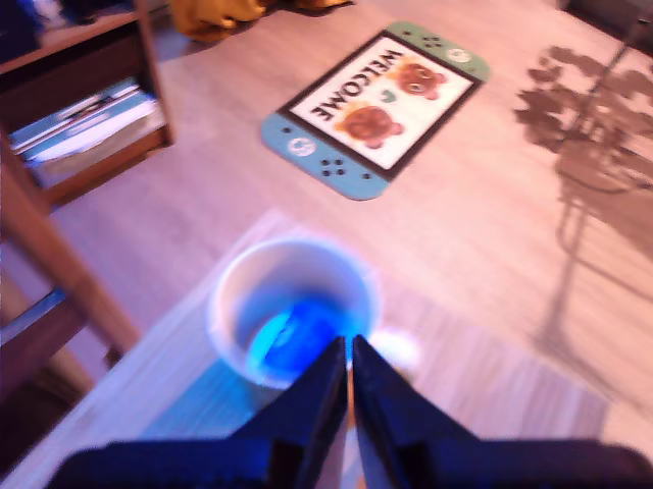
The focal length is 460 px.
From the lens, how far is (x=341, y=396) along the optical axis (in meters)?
0.103

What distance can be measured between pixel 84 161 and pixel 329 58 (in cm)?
93.3

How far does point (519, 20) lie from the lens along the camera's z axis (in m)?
2.008

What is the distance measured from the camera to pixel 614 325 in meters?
1.205

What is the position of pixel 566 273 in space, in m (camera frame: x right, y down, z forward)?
(0.656, 0.069, 1.281)

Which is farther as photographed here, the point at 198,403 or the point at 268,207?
the point at 268,207

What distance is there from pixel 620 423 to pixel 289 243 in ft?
3.749

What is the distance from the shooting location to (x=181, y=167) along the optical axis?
4.344ft

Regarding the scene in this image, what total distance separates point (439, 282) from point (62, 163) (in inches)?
38.69

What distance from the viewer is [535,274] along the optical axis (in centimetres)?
126.7

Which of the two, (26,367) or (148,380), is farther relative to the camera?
(26,367)

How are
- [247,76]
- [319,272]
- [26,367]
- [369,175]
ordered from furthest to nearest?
[247,76] > [369,175] > [26,367] > [319,272]

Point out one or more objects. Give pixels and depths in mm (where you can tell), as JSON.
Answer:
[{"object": "blurred blue coffee capsule", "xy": [290, 341]}, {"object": "welcome mat", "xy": [372, 107], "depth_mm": 1548}, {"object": "cup", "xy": [235, 296], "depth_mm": 242}]

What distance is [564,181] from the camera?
4.844ft

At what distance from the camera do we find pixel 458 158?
147.9 centimetres

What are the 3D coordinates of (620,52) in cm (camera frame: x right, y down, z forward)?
(98.2, -66.4, 155.5)

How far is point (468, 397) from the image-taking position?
0.290m

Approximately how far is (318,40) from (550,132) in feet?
2.948
